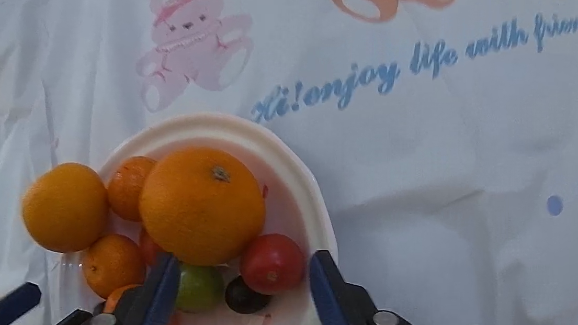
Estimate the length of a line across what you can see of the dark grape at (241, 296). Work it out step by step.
True size: about 2.3 cm
Edge pixels: (226, 286), (262, 310)
Size in pixels = sqrt((262 - 226)^2 + (310 - 286)^2) = 43 px
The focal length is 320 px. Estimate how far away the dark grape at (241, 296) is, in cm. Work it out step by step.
Distance from the camera = focal length * true size / size in pixels = 320 * 2.3 / 43 = 17.1 cm
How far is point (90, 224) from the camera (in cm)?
18.2
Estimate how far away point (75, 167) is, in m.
0.19
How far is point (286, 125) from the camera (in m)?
0.18
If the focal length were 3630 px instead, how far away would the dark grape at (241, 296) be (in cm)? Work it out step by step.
Distance from the camera = focal length * true size / size in pixels = 3630 * 2.3 / 43 = 194.2 cm
